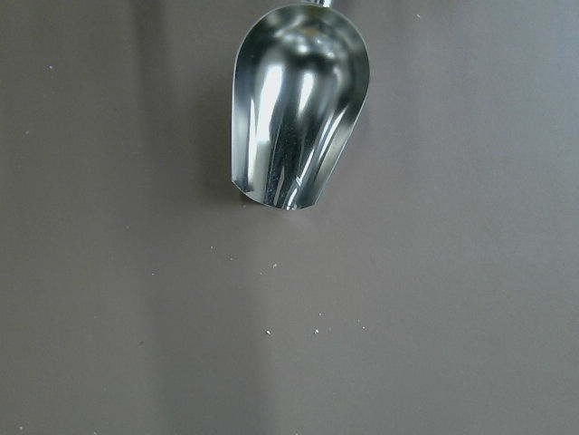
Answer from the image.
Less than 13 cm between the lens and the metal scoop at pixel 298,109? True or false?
false
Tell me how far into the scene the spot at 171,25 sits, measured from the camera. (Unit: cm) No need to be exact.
It's roughly 34 cm from the lens.
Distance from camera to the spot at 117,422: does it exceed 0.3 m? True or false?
true
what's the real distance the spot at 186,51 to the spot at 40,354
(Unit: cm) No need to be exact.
approx 28 cm
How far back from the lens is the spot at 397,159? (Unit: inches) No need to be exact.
13 in.
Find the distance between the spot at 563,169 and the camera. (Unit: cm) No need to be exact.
I'd say 33 cm.
